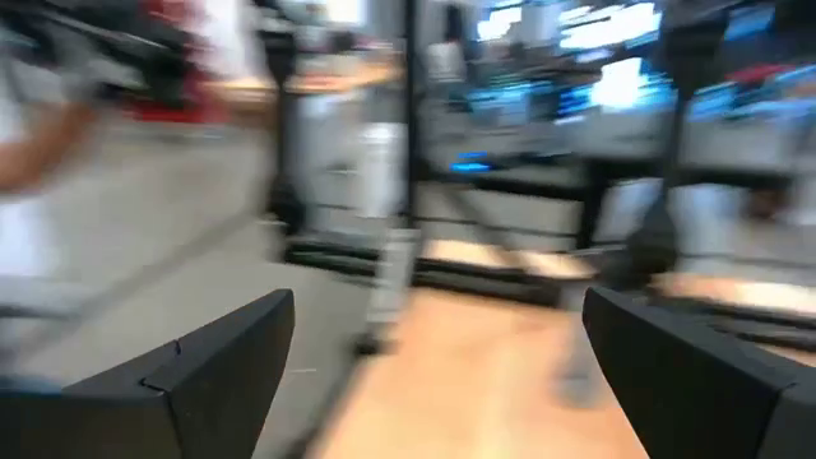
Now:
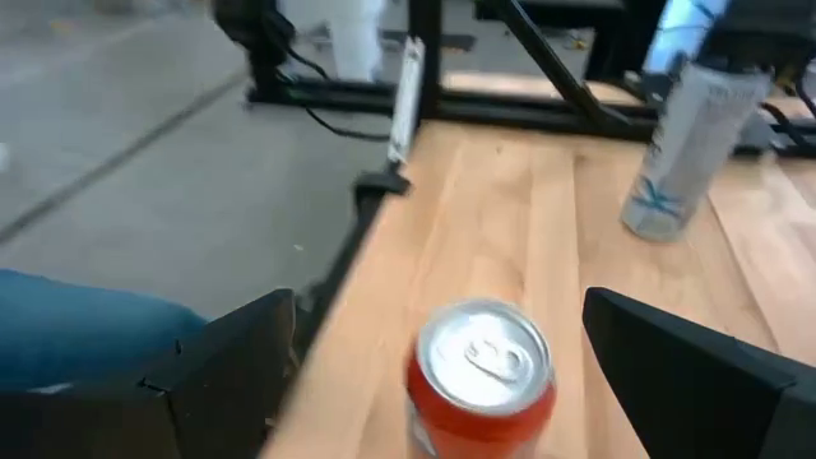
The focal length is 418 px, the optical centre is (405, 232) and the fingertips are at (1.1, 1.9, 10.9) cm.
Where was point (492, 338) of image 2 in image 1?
out of view
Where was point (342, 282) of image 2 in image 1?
[320, 440]
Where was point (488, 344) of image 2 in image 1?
out of view
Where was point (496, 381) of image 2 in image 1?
out of view
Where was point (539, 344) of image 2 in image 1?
out of view
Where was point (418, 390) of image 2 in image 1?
out of view
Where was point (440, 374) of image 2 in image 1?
out of view
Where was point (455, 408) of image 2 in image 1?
out of view
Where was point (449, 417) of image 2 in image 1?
out of view
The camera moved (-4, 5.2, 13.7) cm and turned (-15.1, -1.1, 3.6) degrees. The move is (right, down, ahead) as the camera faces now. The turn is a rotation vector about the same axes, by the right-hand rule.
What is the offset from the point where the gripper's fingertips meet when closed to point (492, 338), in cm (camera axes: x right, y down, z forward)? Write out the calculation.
In image 1: out of view, so can't triangulate
Estimated depth ≈ 17.3 cm
Right of the camera = (x − centre x) × depth ÷ focal length = (492 − 405) × 17.3 ÷ 418 = 3.6 cm
Down from the camera = (y − centre y) × depth ÷ focal length = (338 − 232) × 17.3 ÷ 418 = 4.4 cm
Offset = (right, down, depth) − fingertips = (3.6, 4.4, 17.3) − (1.1, 1.9, 10.9) = (2.5, 2.5, 6.4) cm
Would closing now pinch that exact spot? no
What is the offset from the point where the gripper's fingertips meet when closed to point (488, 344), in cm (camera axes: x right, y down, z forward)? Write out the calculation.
In image 1: out of view, so can't triangulate
Estimated depth ≈ 17.1 cm
Right of the camera = (x − centre x) × depth ÷ focal length = (488 − 405) × 17.1 ÷ 418 = 3.4 cm
Down from the camera = (y − centre y) × depth ÷ focal length = (344 − 232) × 17.1 ÷ 418 = 4.6 cm
Offset = (right, down, depth) − fingertips = (3.4, 4.6, 17.1) − (1.1, 1.9, 10.9) = (2.3, 2.7, 6.2) cm
Would closing now pinch that exact spot? no
